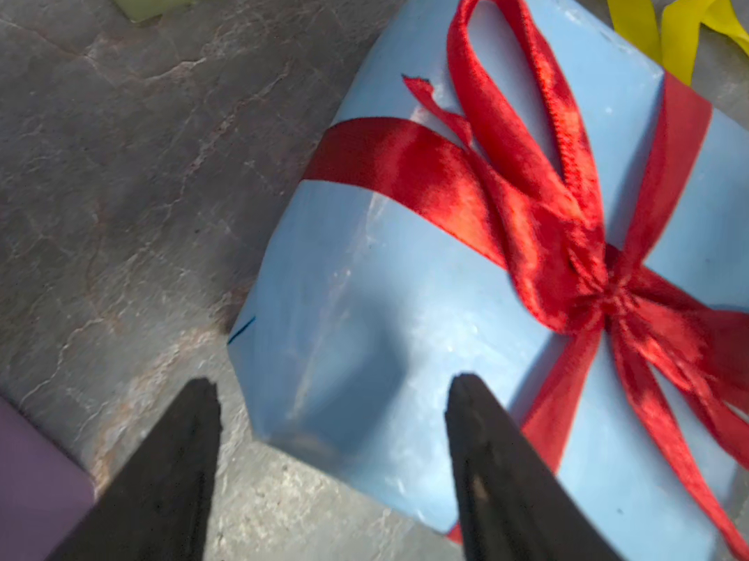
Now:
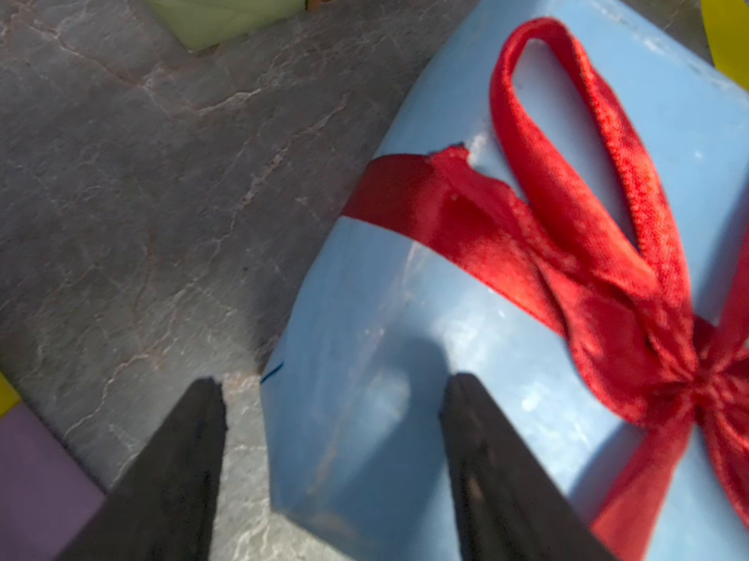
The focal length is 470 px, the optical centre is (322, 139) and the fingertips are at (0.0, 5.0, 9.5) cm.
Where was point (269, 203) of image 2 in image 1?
[218, 168]
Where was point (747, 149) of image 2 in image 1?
[646, 104]
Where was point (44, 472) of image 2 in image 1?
[2, 436]
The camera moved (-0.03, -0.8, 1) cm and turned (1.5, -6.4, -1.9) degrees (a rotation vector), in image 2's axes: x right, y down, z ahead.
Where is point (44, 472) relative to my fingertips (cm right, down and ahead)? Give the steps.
Match in image 1: (2, 436)
Lens distortion: small
Corrected for the turn = (2, 436) rotated by (-1.5, 6.4, 1.9) degrees = (60, 423)
Shift in y = 423 − 472 = -49 px
Pixels from centre = 423 − 139 = 284 px
Depth = (focal length × move down − pixels from centre × move ahead) ÷ shift = (470 × (-0.8) − 284 × 1) ÷ (-49) = (-376 − 284) ÷ (-49) = -660 ÷ (-49) = 13.5 cm
Right of the camera ≈ -8.0 cm
Down from the camera ≈ 9.0 cm
Offset = (right, down, depth) − fingertips = (-8.0, 9.0, 13.5) − (0.0, 5.0, 9.5) = (-8.0, 4.0, 4.0) cm
Between the fingers? no
